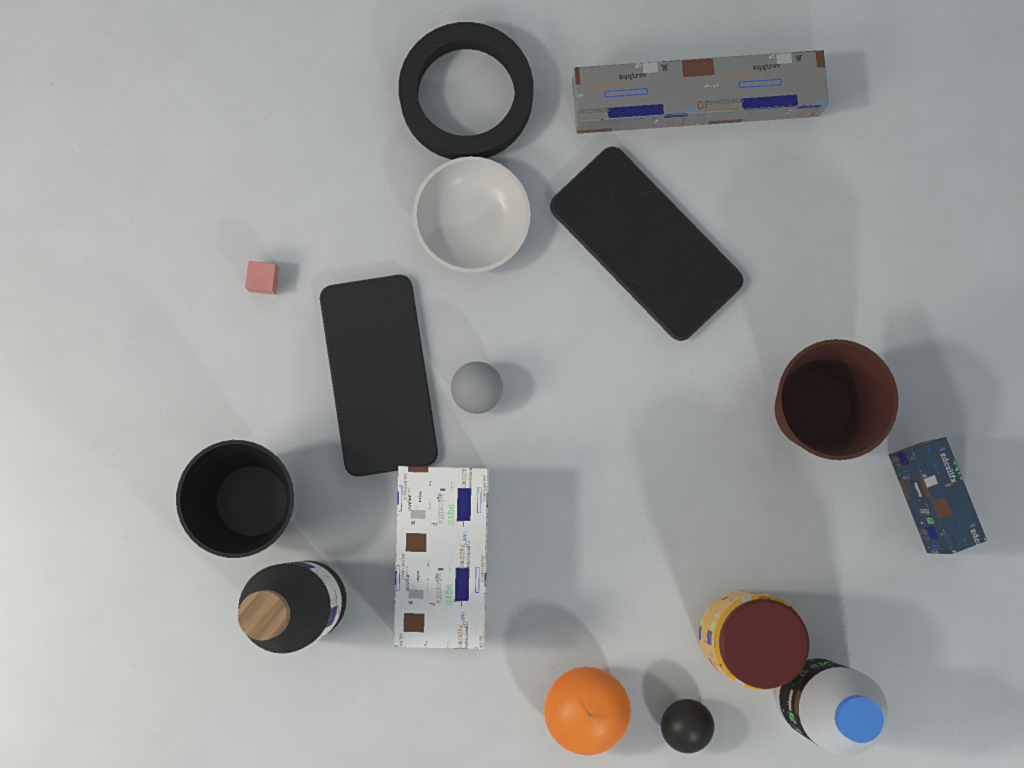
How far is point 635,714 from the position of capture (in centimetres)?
118.2

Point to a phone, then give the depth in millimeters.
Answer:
(378, 375), 1196 millimeters

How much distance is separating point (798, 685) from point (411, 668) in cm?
29.0

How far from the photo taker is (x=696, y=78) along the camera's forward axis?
1.19 metres

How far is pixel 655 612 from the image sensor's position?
118.9 centimetres

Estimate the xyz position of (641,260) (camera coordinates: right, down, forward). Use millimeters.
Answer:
(100, -96, 1207)

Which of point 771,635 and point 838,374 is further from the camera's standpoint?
point 838,374

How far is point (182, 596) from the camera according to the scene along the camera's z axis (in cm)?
118.7

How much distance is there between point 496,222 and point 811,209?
0.811 feet

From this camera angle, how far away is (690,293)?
120.5 centimetres

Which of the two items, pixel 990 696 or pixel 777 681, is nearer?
pixel 777 681

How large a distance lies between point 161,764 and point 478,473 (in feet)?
1.09

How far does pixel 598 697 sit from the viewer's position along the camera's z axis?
3.695 ft

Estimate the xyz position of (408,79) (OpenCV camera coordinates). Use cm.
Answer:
(-8.0, -23.5, 120.3)

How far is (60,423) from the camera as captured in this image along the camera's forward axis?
1.20 m

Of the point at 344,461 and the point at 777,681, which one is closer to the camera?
the point at 777,681

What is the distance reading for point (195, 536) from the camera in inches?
43.81

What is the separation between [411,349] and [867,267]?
36.1 cm
